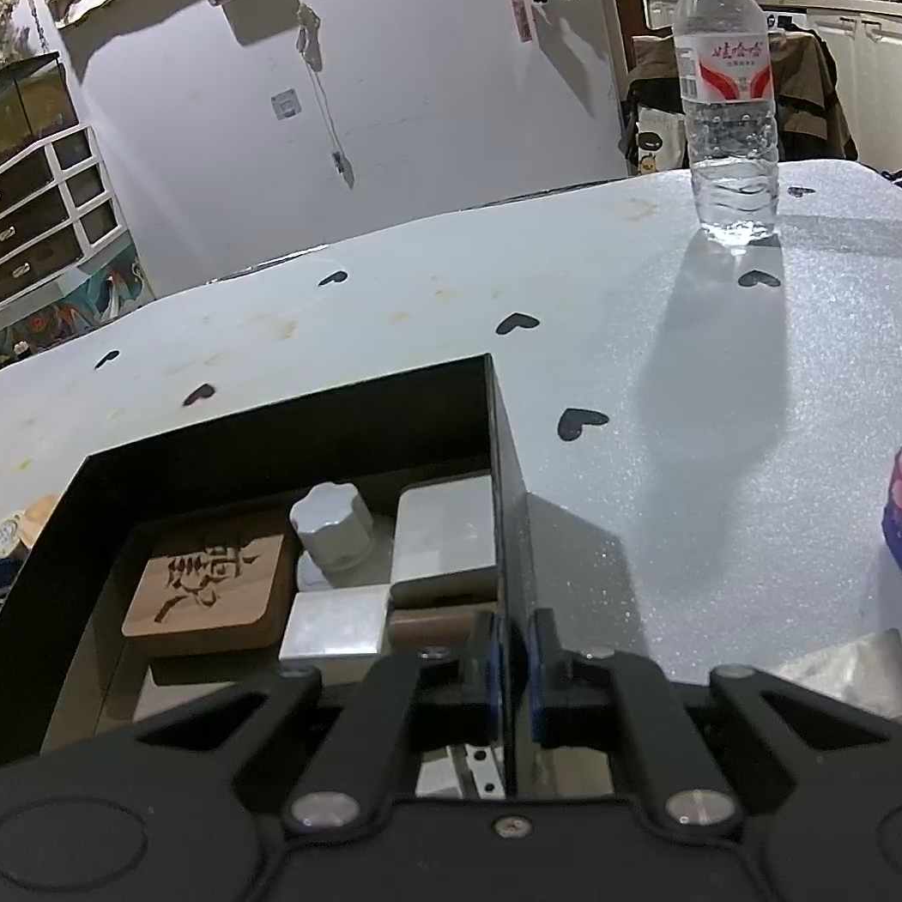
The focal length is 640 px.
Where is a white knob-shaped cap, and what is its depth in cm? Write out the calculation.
Location: (330, 521)
Edge pixels: (314, 487), (355, 564)
Size in the image = √((355 − 314)² + (564 − 487)²) = 87 px
True size ≈ 3.3 cm
Distance from the camera = focal length × true size ÷ size in the image = 640 × 3.3 ÷ 87 = 24.3 cm
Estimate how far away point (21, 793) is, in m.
0.045
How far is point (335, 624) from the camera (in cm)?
20.3
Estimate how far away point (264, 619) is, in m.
0.215
